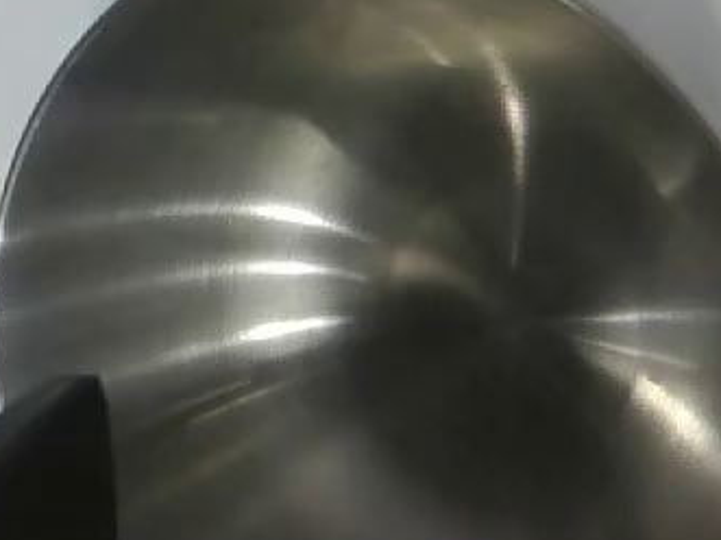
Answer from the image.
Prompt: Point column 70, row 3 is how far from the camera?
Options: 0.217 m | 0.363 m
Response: 0.363 m

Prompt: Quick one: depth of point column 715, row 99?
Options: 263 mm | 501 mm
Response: 263 mm

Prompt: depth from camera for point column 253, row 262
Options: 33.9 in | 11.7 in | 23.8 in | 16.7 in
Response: 11.7 in

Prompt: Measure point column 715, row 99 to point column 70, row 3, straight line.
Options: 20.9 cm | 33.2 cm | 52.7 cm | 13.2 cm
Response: 20.9 cm

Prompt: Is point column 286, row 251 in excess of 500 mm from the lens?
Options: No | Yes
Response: No

